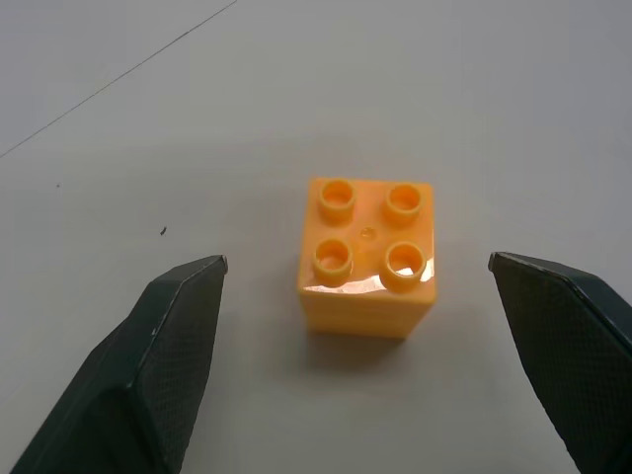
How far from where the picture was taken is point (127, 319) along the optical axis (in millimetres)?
64

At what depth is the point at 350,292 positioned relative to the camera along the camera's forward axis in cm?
8.7

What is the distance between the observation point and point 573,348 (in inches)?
2.70

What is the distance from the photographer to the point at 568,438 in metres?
0.070

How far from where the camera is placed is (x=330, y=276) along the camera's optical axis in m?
0.084

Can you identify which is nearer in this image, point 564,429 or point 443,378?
point 564,429

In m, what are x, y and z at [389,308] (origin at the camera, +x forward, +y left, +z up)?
(0.091, -0.017, -0.016)

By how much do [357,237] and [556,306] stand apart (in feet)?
0.140

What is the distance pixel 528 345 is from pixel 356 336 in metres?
0.043

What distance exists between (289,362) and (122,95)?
0.138m

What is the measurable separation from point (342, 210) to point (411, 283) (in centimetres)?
2.3

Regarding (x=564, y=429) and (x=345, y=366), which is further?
(x=345, y=366)

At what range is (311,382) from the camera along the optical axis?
0.338 ft

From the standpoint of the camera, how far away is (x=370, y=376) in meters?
0.104

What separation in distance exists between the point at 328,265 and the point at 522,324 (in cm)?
4.5

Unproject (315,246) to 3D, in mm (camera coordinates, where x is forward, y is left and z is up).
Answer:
(90, 0, -2)

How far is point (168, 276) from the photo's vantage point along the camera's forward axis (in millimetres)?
77

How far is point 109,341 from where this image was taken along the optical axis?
62 mm

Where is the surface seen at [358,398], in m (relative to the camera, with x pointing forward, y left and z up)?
(0.102, -0.011, -0.042)
